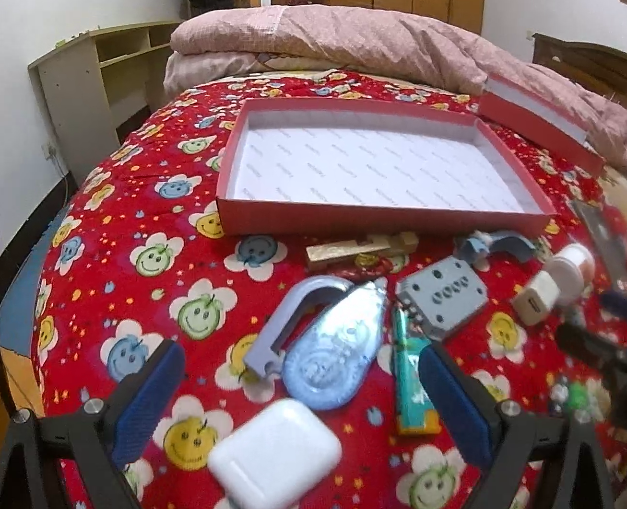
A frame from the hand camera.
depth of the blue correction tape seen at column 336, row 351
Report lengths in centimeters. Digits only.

14.3

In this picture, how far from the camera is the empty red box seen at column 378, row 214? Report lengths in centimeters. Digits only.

18.1

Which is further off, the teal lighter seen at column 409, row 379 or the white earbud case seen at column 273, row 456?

teal lighter

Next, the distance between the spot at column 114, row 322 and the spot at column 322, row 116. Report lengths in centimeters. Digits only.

27.6

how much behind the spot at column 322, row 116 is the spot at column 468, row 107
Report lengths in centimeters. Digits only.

17.8

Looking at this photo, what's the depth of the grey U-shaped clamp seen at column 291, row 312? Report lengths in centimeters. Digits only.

14.8

